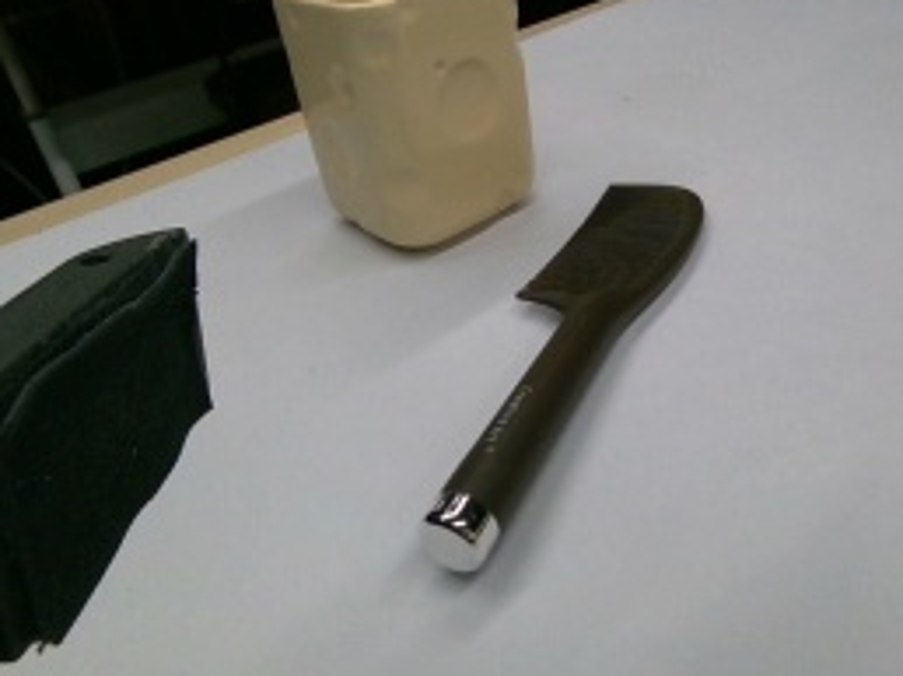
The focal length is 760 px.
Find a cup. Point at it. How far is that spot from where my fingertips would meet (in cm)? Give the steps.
Where the fingertips would meet: pixel (586, 269), depth ≈ 11.2 cm
Cup: pixel (397, 22), depth ≈ 27.8 cm
Ahead = object depth − fingertip depth = 27.8 − 11.2 = 16.6 cm
Right of the fingertips ≈ -5.4 cm
Down from the fingertips ≈ -8.7 cm
Straight-line distance = √(ahead² + right² + down²) = √(16.6² + (-5.4)² + (-8.7)²) = 19.5 cm
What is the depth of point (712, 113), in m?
0.432
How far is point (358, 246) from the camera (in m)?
0.344
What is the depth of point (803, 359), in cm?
24.7
